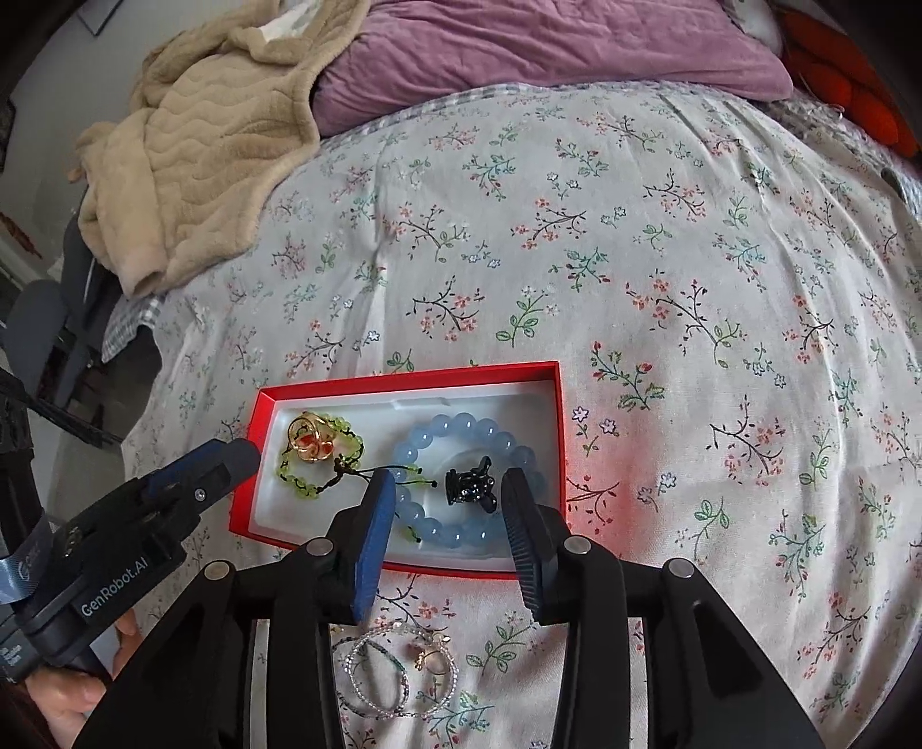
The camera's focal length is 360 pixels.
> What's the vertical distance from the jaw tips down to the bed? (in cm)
I'd estimate 6.2 cm.
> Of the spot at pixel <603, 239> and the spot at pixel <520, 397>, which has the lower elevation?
It's the spot at pixel <603, 239>.
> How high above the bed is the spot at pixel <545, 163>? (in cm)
It's 2.1 cm up.
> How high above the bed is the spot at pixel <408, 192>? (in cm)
It's 2.2 cm up.
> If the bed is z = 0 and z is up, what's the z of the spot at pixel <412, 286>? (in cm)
It's 0.0 cm up.
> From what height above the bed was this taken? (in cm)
It's 18.8 cm up.
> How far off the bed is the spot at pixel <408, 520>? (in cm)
It's 3.6 cm up.
